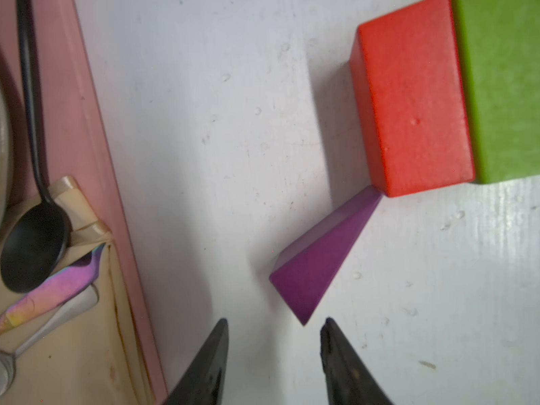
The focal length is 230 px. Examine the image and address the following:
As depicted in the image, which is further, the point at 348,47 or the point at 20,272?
the point at 20,272

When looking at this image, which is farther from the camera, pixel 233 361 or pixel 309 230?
pixel 233 361

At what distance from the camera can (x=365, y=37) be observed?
77 millimetres

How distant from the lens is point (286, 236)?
127mm

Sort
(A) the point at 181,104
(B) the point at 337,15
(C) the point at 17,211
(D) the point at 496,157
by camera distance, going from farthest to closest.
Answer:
(C) the point at 17,211 > (A) the point at 181,104 > (B) the point at 337,15 > (D) the point at 496,157

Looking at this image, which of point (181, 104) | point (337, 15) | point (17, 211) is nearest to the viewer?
point (337, 15)

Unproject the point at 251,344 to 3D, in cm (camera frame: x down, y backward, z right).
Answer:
(8.3, -14.4, -1.1)

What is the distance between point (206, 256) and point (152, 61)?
0.364 ft

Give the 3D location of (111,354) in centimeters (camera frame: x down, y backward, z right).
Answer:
(9.0, -14.7, -10.0)

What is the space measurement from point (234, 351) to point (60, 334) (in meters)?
0.13

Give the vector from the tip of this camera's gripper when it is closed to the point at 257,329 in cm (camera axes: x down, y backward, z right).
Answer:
(2.4, -4.5, -1.0)

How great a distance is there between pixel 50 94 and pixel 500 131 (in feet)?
0.76

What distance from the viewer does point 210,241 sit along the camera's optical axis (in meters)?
0.14

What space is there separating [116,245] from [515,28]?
0.663 ft

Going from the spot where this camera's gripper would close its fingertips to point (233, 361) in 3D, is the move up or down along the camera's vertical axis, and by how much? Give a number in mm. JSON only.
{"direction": "down", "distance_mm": 48}

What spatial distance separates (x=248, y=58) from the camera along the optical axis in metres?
0.12

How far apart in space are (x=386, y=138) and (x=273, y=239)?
0.248 feet

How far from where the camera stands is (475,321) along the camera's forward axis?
11.1cm

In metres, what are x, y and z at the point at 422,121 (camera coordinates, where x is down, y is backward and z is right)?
(-0.026, -0.078, 0.053)

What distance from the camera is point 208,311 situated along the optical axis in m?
0.15

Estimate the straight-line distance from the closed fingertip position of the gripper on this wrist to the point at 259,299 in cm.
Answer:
4.3

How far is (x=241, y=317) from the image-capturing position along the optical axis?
0.469ft

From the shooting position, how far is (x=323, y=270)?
0.315ft

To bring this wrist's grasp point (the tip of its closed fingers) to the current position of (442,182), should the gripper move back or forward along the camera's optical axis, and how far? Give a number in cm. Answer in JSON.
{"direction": "back", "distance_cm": 1.7}

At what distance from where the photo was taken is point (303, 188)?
121 millimetres
